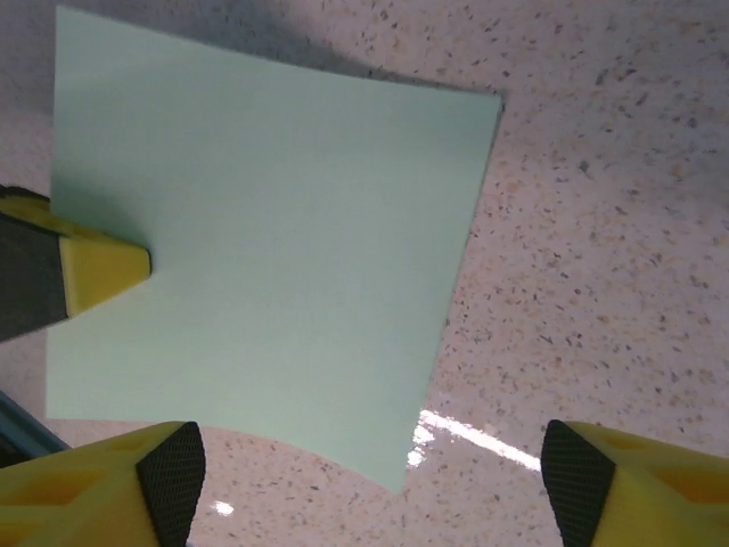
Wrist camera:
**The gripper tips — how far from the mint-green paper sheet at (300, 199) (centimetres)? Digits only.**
14.7

